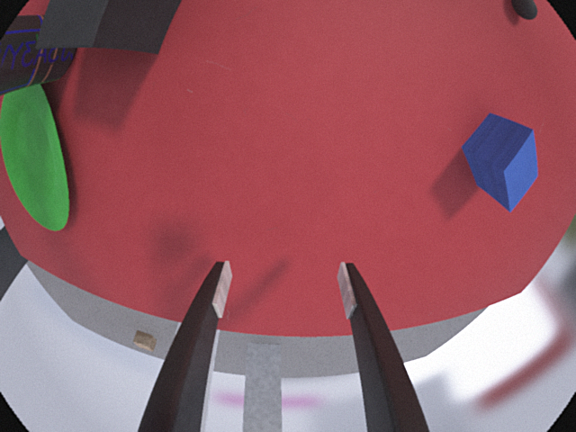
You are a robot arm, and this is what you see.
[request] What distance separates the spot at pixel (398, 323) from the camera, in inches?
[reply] 10.3 inches
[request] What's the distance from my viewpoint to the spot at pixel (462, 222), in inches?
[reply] 6.1 inches
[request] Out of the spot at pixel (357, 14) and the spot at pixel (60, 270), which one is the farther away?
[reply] the spot at pixel (60, 270)
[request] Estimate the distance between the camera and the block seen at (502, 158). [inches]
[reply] 3.1 inches
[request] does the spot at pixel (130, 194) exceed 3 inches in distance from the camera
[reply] yep
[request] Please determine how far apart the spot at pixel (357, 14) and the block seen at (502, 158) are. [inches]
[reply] 4.8 inches
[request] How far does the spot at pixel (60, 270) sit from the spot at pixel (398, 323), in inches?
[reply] 22.2 inches
